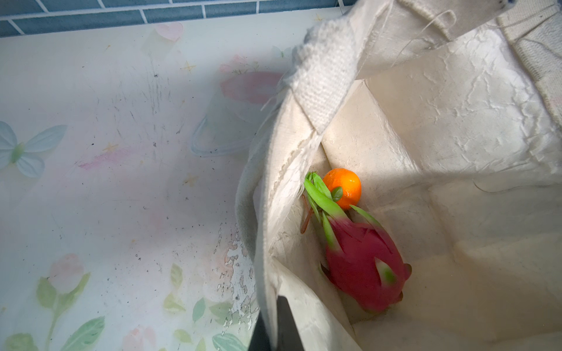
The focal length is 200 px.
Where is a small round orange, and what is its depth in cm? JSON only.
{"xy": [343, 186], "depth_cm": 24.8}
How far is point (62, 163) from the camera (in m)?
0.295
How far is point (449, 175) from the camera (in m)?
0.238
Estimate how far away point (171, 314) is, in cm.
26.1
